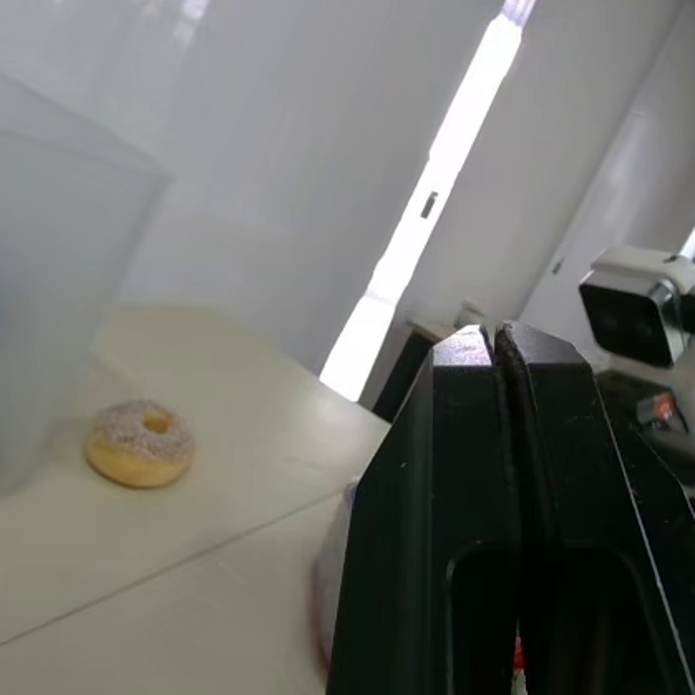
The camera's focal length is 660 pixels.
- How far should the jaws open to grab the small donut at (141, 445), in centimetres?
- 7.3 centimetres
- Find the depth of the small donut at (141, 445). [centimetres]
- 46.2 centimetres
